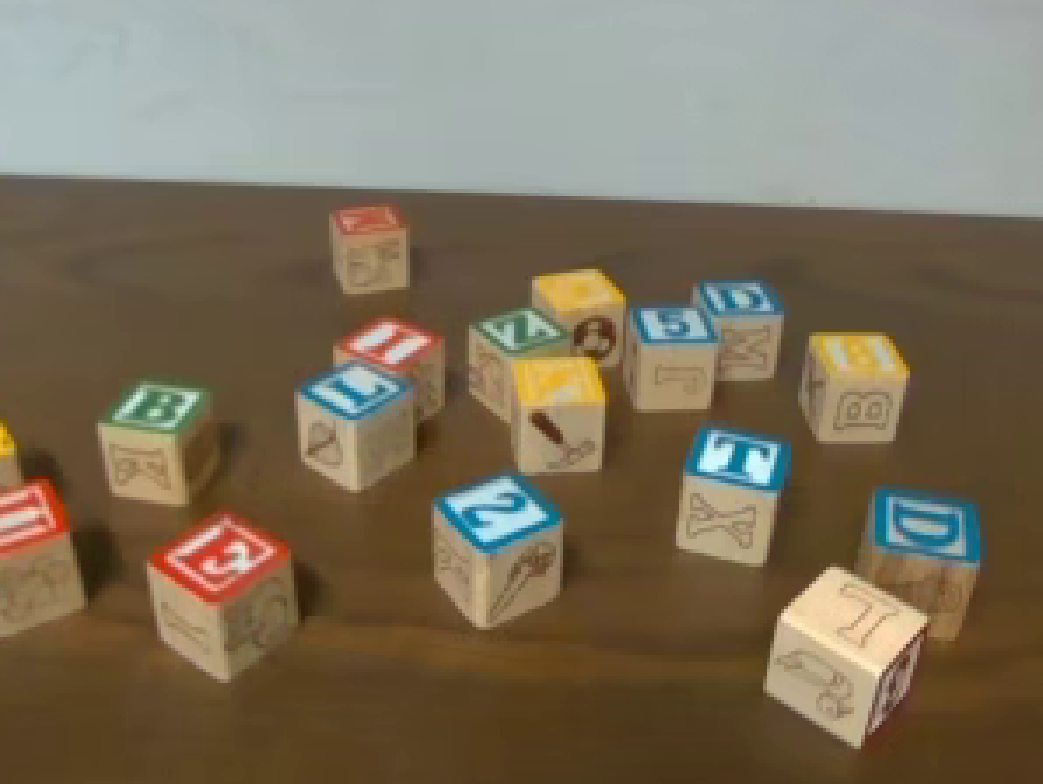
On screen, relative to the blue-lettered cube at [498, 523], is the yellow-topped cube at [561, 383] up or down?
Up.
To end up at the blue-lettered cube at [498, 523], should the red-lettered cube at [225, 610] be nudged left or right?
Right.
Is the gripper opening of 4 inches wide enough to fit around the blue-lettered cube at [498, 523]?
Yep.
Toward which side of the frame must the yellow-topped cube at [561, 383] be moved to get to the red-lettered cube at [225, 610]? Say left or right.
Left.
Fingers open to 2 inches. Is the yellow-topped cube at [561, 383] narrow enough for them?
Yep.
